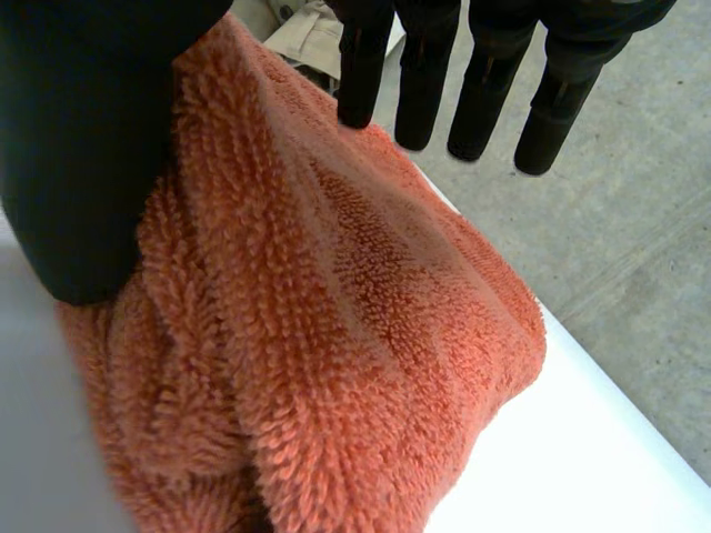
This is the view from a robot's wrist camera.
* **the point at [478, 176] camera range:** 71.0 cm
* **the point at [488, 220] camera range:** 69.0 cm
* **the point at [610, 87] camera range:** 60.9 cm
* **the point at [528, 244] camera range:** 64.8 cm
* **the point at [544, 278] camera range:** 62.8 cm
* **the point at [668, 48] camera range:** 57.3 cm
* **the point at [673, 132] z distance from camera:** 55.7 cm
